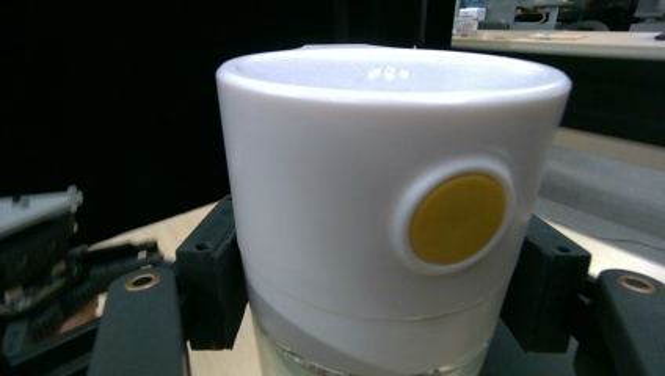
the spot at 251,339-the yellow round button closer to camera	the yellow round button
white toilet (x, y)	no white toilet visible
